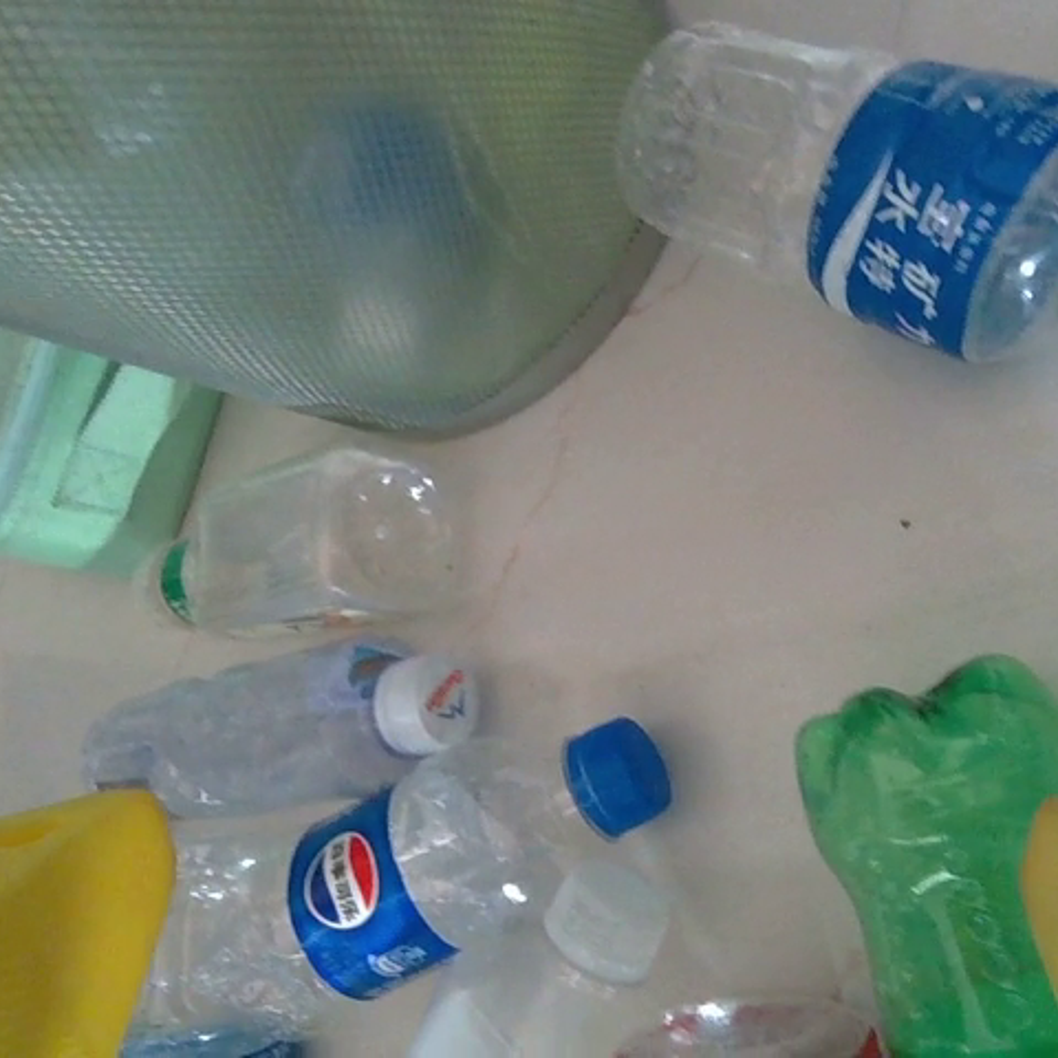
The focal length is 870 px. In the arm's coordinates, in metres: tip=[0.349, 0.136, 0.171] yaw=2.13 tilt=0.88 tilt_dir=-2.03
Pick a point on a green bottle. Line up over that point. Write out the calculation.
Green bottle: pixel (944, 816)
Where the gripper would land: (868, 798)
Error right in the image ≈ 0.015 m
Error up in the image ≈ -0.003 m
Image right, in the arm's axes = (cos(yaw), sin(yaw)) = (cos(2.13), sin(2.13)) = (-0.531, 0.848)
Image up, in the arm's axes = (-sin(yaw), cos(yaw)) = (-0.848, -0.531)
Move = error right · image right + error up · image up = 0.015 · (-0.531, 0.848) + (-0.003) · (-0.848, -0.531) = (-0.005, 0.014) m
Goal = tip + move = (0.349, 0.136) + (-0.005, 0.014) = (0.344, 0.150) m
Length of the move = √((-0.005)² + 0.014²) = 0.015 m
Lined up before the move (within 0.02 m)? 0.015 < 0.02, so yes
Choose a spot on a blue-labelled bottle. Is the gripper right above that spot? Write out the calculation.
Blue-labelled bottle: pixel (922, 188)
Where the gripper would land: (868, 798)
Error right in the image ≈ 0.024 m
Error up in the image ≈ 0.130 m
Image right, in the arm's axes = (cos(yaw), sin(yaw)) = (cos(2.13), sin(2.13)) = (-0.531, 0.848)
Image up, in the arm's axes = (-sin(yaw), cos(yaw)) = (-0.848, -0.531)
Move = error right · image right + error up · image up = 0.024 · (-0.531, 0.848) + 0.130 · (-0.848, -0.531) = (-0.123, -0.049) m
Goal = tip + move = (0.349, 0.136) + (-0.123, -0.049) = (0.226, 0.087) m
Length of the move = √((-0.123)² + (-0.049)²) = 0.132 m
Lined up (within 0.02 m)? 0.132 ≥ 0.02, so no
